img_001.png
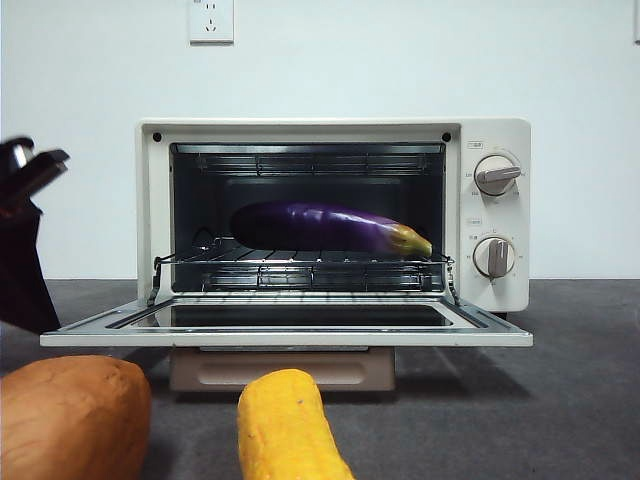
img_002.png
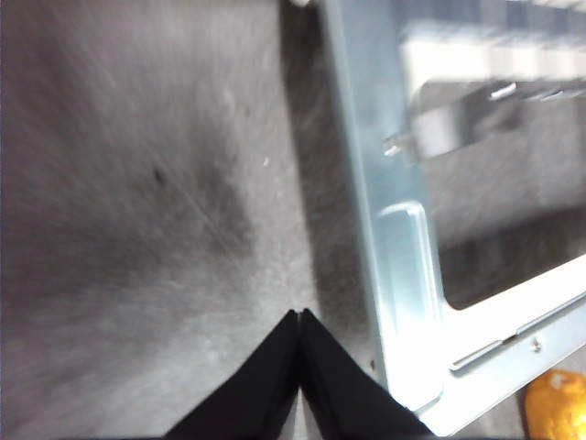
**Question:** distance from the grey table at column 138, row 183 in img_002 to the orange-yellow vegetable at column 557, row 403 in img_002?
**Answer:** 24.4cm

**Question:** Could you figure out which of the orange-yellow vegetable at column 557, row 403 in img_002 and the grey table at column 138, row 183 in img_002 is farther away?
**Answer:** The orange-yellow vegetable

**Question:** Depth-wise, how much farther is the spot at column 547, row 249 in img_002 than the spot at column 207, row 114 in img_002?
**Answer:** 11.5cm

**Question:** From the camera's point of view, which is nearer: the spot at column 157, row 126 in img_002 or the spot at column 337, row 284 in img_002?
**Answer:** The spot at column 157, row 126 in img_002

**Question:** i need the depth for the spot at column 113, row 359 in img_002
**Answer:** 13.0cm

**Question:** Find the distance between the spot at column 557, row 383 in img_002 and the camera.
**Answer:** 23.6cm

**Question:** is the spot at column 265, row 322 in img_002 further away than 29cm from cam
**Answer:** Nope

